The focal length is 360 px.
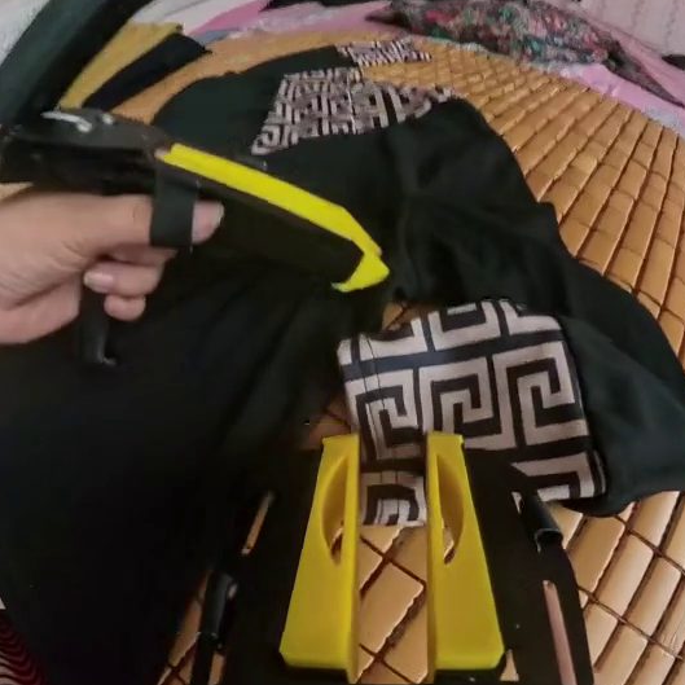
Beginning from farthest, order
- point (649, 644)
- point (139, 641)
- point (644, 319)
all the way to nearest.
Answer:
point (644, 319)
point (139, 641)
point (649, 644)

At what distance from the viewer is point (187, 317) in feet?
0.770

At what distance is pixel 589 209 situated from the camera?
10.14 inches

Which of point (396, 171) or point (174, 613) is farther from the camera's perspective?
point (396, 171)

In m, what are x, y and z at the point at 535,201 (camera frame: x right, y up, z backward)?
(0.147, 0.121, -0.259)

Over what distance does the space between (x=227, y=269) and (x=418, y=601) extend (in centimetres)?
23.3

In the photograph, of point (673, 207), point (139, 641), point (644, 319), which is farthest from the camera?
point (673, 207)

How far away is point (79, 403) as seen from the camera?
216 millimetres

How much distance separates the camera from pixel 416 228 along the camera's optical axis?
0.790 ft

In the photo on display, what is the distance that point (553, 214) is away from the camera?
244 millimetres

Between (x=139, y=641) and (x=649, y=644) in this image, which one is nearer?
(x=649, y=644)

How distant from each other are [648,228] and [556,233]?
4.25 inches

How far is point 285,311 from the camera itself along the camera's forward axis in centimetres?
22.4

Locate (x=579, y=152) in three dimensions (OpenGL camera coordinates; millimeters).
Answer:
(231, 215, -309)

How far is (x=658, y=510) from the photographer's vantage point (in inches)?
5.06

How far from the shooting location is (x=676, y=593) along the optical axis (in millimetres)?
102

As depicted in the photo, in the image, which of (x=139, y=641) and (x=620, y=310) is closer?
(x=139, y=641)

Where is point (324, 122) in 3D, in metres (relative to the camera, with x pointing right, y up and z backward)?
(-0.024, 0.227, -0.349)

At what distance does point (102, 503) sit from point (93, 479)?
0.68 inches

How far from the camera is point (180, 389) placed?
210mm

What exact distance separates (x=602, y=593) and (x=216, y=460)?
21.4 cm

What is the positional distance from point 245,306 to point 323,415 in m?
0.089

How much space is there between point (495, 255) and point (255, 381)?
16.6 cm
